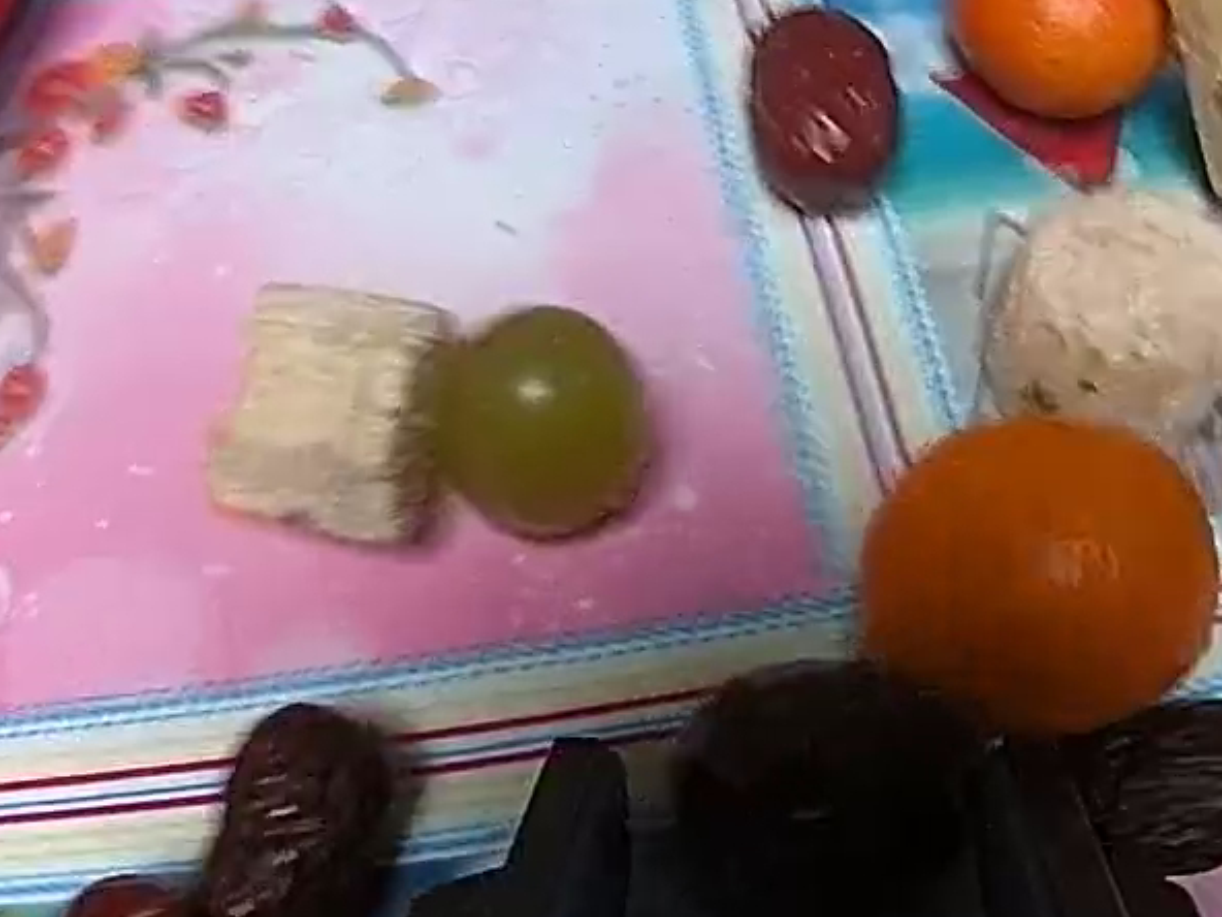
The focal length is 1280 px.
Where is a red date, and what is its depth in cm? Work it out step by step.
Location: (824, 106)
Opposite edges: (746, 111), (903, 111)
Size in pixels = 903 - 746 = 157 px
True size ≈ 2.1 cm
Distance = focal length · true size / size in pixels = 1280 · 2.1 / 157 = 17.1 cm
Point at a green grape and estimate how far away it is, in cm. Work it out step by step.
Location: (545, 416)
Opposite edges: (513, 310), (570, 539)
Size in pixels = √((570 - 513)² + (539 - 310)²) = 236 px
True size ≈ 2.6 cm
Distance = focal length · true size / size in pixels = 1280 · 2.6 / 236 = 14.1 cm
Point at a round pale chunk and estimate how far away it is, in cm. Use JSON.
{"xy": [1123, 329], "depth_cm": 14.3}
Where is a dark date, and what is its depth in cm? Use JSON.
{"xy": [824, 756], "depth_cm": 11.0}
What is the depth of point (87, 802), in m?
0.123
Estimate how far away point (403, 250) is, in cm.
16.5
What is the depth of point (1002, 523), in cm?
11.8
